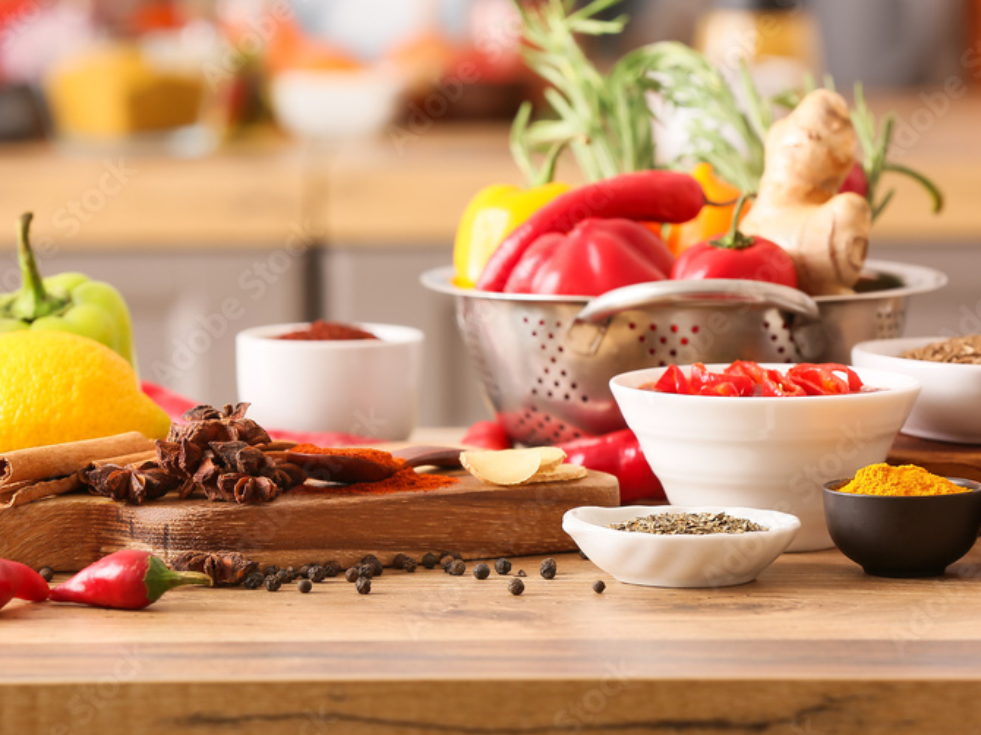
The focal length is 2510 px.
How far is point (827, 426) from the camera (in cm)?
88.2
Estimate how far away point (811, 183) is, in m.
0.998
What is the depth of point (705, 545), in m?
0.847
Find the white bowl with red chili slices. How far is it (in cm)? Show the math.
Position in the image: (763, 435)
Opposite edges: (637, 435), (898, 432)
Span in pixels = √((898 - 637)² + (435 - 432)²) = 261 px
Physical span ≈ 9.2 cm
Depth = focal length × physical span / span in pixels = 2510 × 9.2 / 261 = 88.5 cm
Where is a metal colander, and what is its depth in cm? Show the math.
Position in the image: (655, 328)
Opposite edges: (475, 363), (945, 280)
Span in pixels = √((945 - 475)² + (363 - 280)²) = 477 px
Physical span ≈ 18.6 cm
Depth = focal length × physical span / span in pixels = 2510 × 18.6 / 477 = 97.9 cm
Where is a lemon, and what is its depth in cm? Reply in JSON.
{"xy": [30, 401], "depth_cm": 94.8}
